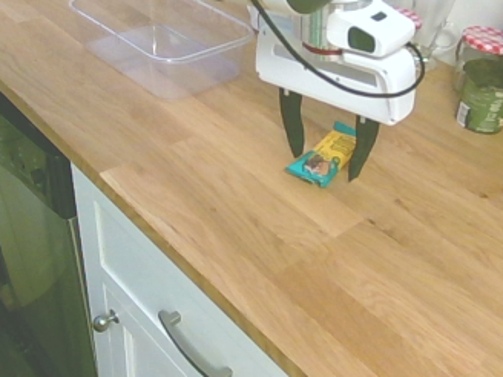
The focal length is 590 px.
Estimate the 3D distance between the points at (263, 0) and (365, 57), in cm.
13.4
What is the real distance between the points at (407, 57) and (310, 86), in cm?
12.0
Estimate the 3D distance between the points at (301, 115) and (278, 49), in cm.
8.9
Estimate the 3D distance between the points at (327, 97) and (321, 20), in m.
0.10
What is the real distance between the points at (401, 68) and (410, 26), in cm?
4.5
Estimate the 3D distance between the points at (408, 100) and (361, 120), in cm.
6.1
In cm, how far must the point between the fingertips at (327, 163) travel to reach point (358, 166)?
5.6
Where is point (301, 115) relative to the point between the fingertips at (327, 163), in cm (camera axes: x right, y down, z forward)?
-3.3, -5.9, -1.1
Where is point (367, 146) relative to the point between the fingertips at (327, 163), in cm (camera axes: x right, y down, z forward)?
4.1, -1.8, -5.5
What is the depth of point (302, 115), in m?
0.74
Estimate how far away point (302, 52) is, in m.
0.67
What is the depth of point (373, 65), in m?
0.60
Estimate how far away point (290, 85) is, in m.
0.70
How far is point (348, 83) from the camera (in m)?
0.64
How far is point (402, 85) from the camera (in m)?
0.61
